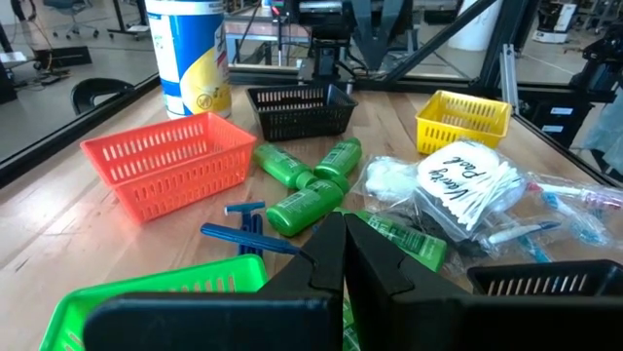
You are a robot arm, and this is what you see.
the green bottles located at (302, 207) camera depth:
0.310 m.
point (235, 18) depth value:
1.756 m.
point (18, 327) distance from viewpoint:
0.220 m.
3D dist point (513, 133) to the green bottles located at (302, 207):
0.447 m.
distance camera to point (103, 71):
3.579 m.
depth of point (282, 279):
0.063 m.
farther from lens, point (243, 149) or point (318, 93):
Point (318, 93).
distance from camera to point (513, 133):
0.550 m.
